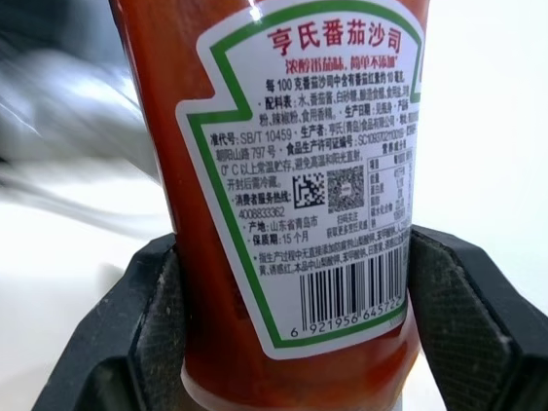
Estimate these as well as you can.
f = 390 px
Compute the depth of point column 344, row 75 in camera coordinates.
6.4 cm
What is the distance between the camera and point column 308, row 363?
7.6 cm
Estimate how far from the lens the bottle @ column 281, row 165 is.
6.4 cm
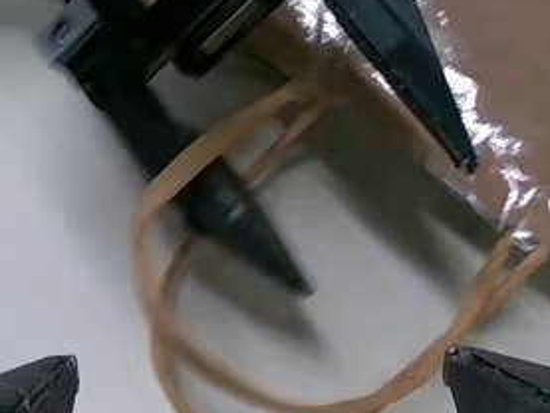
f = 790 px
Compute the depth of the handles @ column 288, row 408 in camera coordinates.
18.2 cm
What is the distance between the camera and point column 167, row 376?
18.6 cm
Estimate how far from the lens point column 197, row 223 is.
19.0 cm
